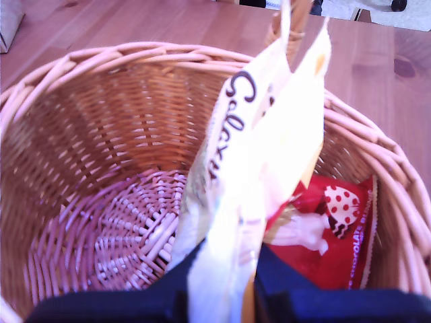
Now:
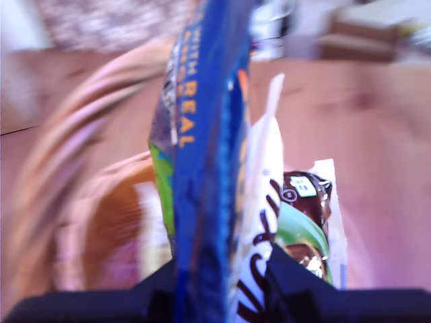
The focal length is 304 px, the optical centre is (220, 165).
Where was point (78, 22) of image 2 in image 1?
out of view
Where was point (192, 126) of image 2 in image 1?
moved
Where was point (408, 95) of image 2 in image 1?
out of view
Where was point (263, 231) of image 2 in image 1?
moved
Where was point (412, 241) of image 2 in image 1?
out of view
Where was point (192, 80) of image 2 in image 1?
moved
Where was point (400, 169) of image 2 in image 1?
out of view
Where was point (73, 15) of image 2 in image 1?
out of view
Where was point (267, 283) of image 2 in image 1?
on the gripper
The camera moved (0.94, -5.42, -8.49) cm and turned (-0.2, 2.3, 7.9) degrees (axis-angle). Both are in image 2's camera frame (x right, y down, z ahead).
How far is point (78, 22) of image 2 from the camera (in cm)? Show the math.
Same point in image 1: out of view, so can't triangulate
Depth by eye ≈ 52.5 cm
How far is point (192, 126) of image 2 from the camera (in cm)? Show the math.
Same point in image 1: it moved, so can't triangulate
Depth by eye ≈ 7.4 cm
